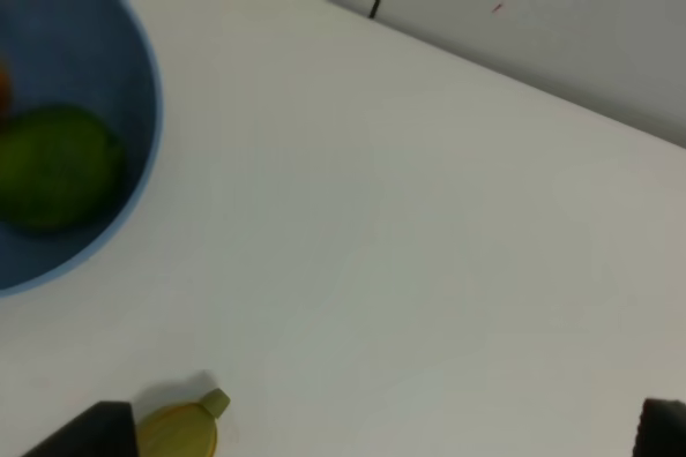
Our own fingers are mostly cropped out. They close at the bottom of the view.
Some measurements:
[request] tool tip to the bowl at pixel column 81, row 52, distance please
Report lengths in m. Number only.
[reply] 0.377
